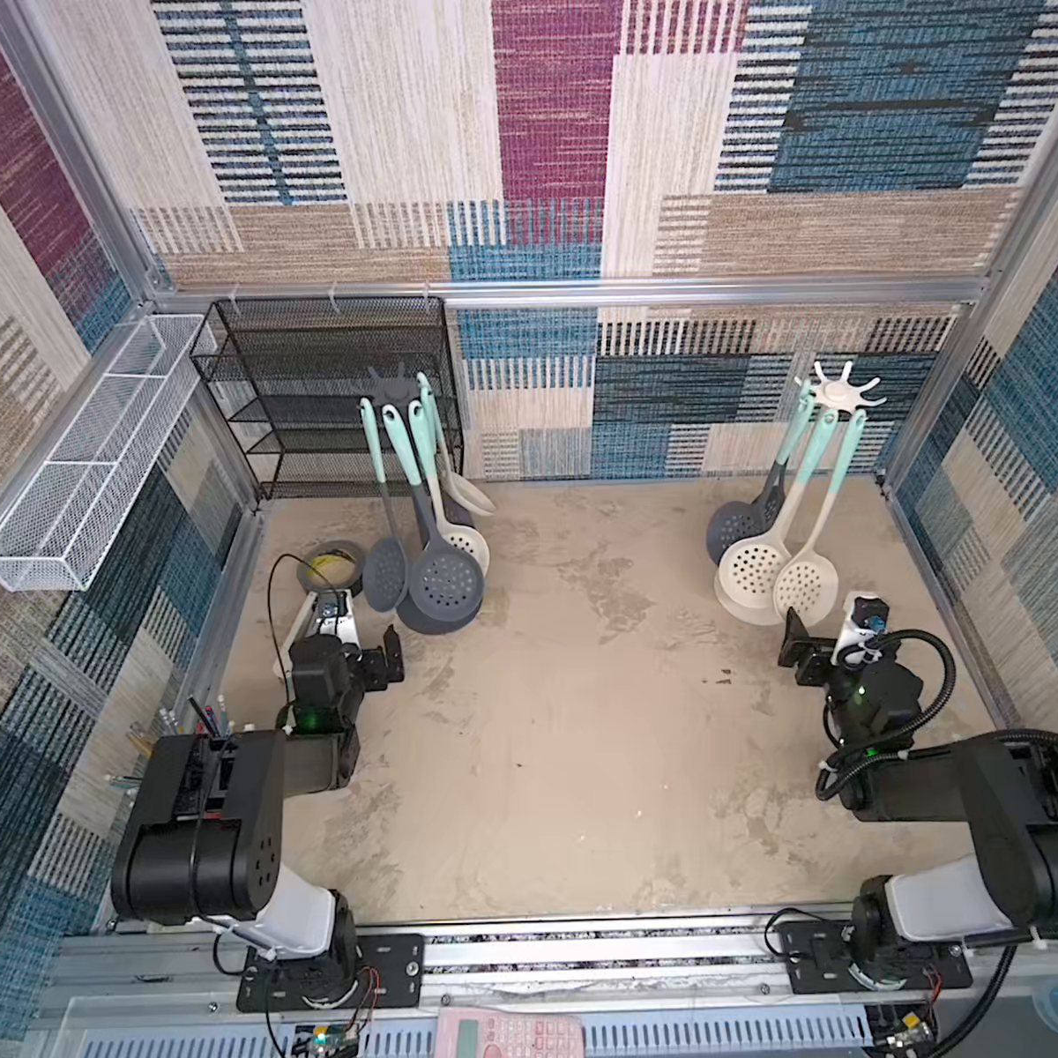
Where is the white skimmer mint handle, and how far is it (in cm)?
(470, 495), 106.5 cm
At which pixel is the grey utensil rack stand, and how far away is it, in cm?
(396, 391), 76.2 cm
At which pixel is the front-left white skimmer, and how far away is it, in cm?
(464, 545), 95.4 cm
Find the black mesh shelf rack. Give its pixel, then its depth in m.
(291, 372), 1.082 m
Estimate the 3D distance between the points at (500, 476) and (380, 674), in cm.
50.2
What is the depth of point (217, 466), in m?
1.164
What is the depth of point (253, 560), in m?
1.156
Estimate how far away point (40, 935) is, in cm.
74.7
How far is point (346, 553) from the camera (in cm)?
110.1
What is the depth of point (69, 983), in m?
0.764
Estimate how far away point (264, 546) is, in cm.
116.2
